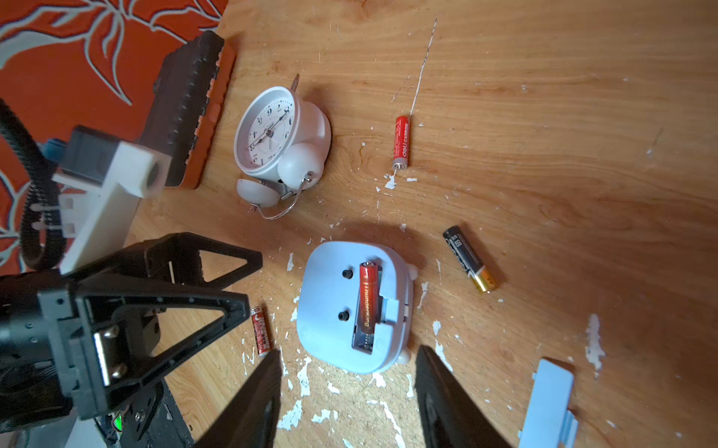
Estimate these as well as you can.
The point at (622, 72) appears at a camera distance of 7 in.
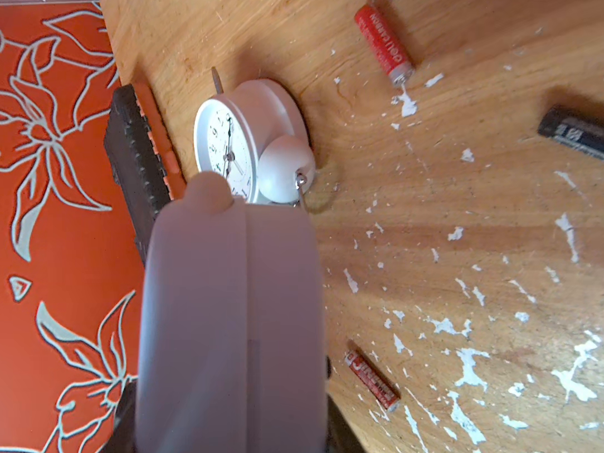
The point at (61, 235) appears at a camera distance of 25 in.
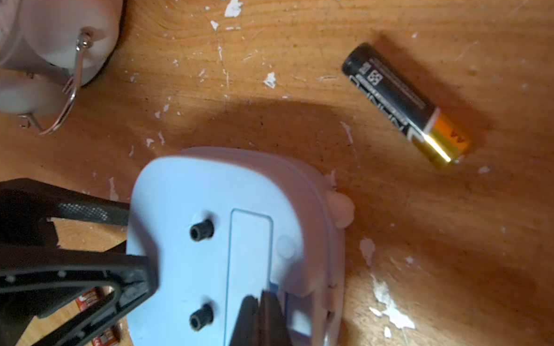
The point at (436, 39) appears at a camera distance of 4 in.
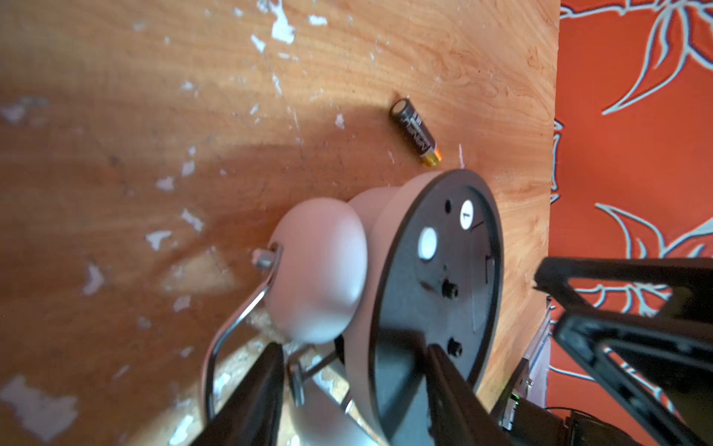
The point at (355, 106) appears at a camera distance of 5 in.
